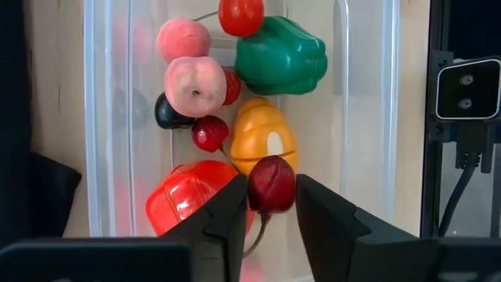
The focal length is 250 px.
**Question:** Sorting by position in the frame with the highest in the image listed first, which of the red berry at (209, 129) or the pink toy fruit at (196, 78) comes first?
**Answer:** the pink toy fruit

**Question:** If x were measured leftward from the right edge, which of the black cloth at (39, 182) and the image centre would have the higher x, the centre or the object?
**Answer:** the object

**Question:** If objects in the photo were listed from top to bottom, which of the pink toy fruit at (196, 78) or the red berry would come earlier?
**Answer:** the pink toy fruit

